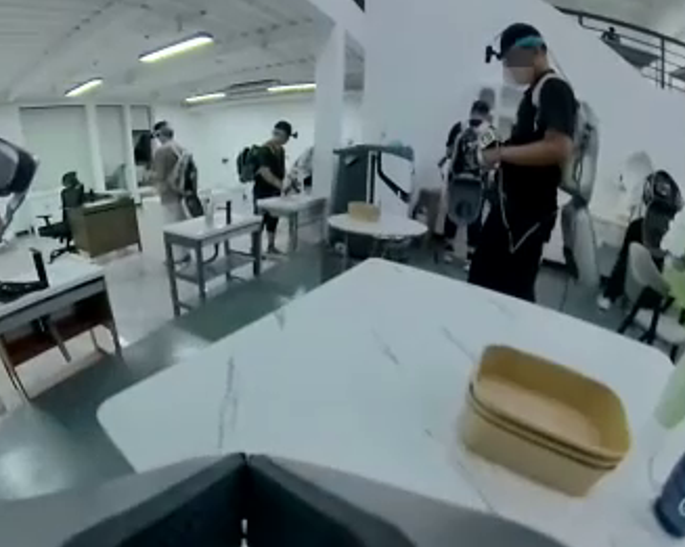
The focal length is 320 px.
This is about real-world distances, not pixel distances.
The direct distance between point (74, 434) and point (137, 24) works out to 4.19 meters.
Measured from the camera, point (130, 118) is 4.31 meters away.
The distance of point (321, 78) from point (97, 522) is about 3.99 meters.
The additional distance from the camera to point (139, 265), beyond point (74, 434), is 2.11 meters.
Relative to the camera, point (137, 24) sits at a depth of 2.62 meters.
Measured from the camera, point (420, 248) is 3.86 meters away.
